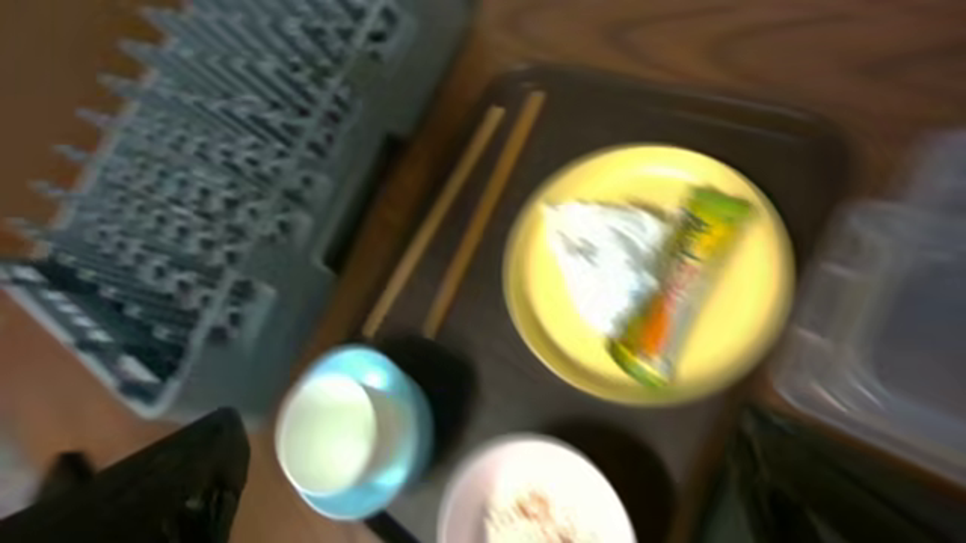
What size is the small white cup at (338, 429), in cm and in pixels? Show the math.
Physical span ≈ 7.5 cm
Edges: (303, 490), (364, 386)
Span in the image = √((364 - 303)² + (490 - 386)²) = 121 px
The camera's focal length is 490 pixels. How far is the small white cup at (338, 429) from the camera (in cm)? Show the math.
Depth = focal length · physical span / span in the image = 490 · 7.5 / 121 = 30.4 cm
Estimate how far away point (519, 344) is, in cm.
37.1
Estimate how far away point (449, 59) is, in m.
0.505
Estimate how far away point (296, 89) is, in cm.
56.8
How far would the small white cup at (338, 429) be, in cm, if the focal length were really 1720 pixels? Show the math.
Depth = focal length · physical span / span in the image = 1720 · 7.5 / 121 = 106.6 cm
